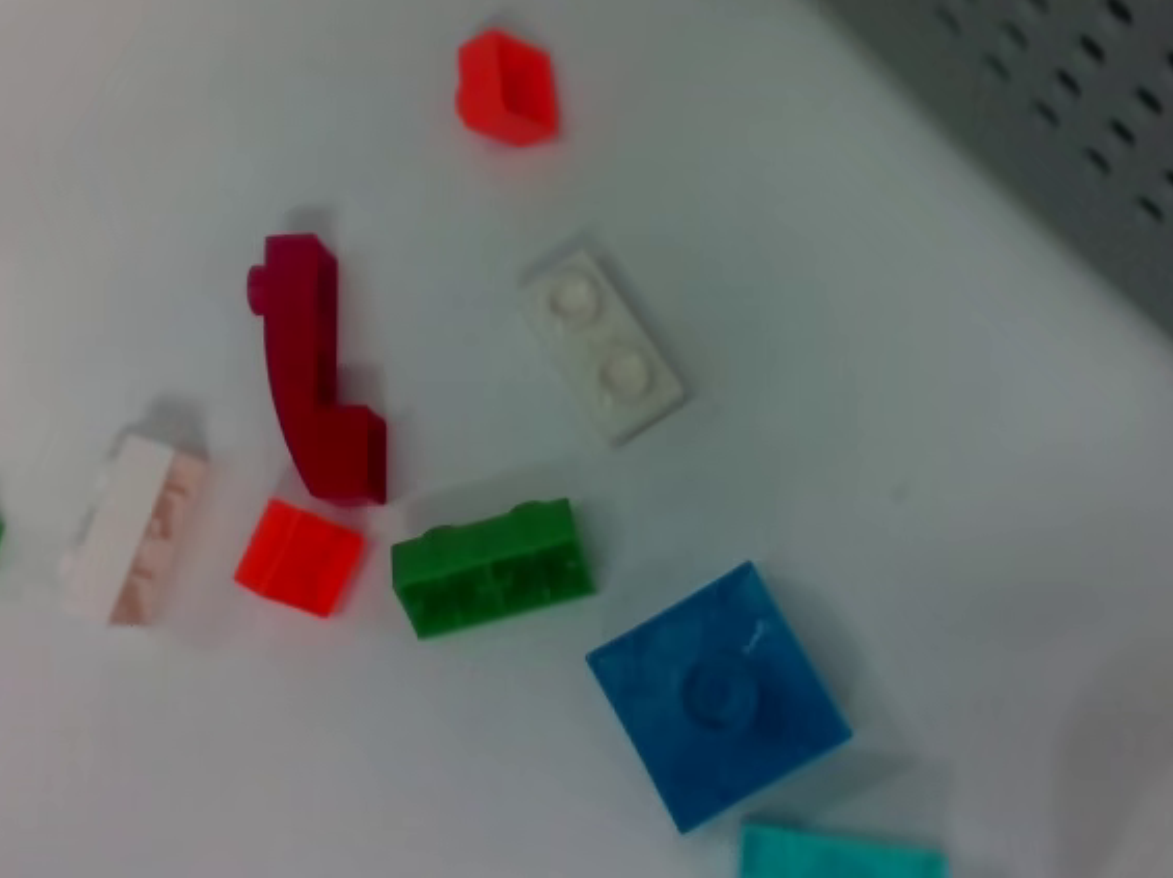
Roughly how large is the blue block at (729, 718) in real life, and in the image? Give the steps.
Physical size ≈ 3.1 cm
Opposite edges: (666, 608), (766, 783)
Size in the image = √((766 − 666)² + (783 − 608)²) = 202 px
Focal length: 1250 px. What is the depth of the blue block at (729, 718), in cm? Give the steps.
Depth = focal length × physical size ÷ size in the image = 1250 × 3.1 ÷ 202 = 19.2 cm
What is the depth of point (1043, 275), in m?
0.221
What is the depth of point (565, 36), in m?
0.240
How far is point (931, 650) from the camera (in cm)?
21.0
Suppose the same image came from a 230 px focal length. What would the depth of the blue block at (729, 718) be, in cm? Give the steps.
Depth = focal length × physical size ÷ size in the image = 230 × 3.1 ÷ 202 = 3.5 cm
